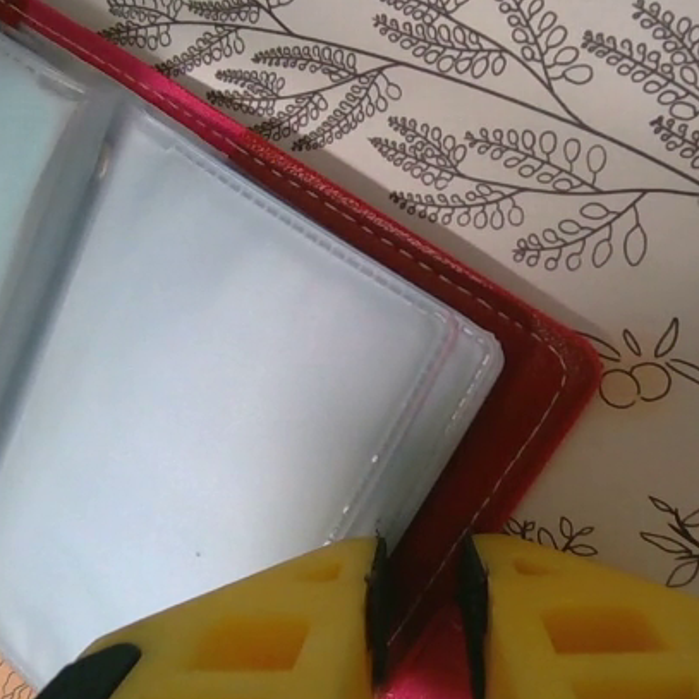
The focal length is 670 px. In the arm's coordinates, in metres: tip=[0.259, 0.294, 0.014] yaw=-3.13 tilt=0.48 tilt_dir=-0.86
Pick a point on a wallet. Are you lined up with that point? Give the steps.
Wallet: at (164, 368)
Where the gripper would land: (427, 564)
Error right in the image ≈ -0.039 m
Error up in the image ≈ 0.026 m
Image right, in the arm's axes = (cos(yaw), sin(yaw)) = (cos(-3.13), sin(-3.13)) = (-1.000, -0.012)
Image up, in the arm's axes = (-sin(yaw), cos(yaw)) = (0.012, -1.000)
Move = error right × image right + error up × image up = -0.039 × (-1.000, -0.012) + 0.026 × (0.012, -1.000) = (0.039, -0.026) m
Target = tip + move = (0.259, 0.294) + (0.039, -0.026) = (0.298, 0.268) m
Distance to move = √(0.039² + (-0.026)²) = 0.047 m
Lined up (within 0.02 m)? 0.047 ≥ 0.02, so no
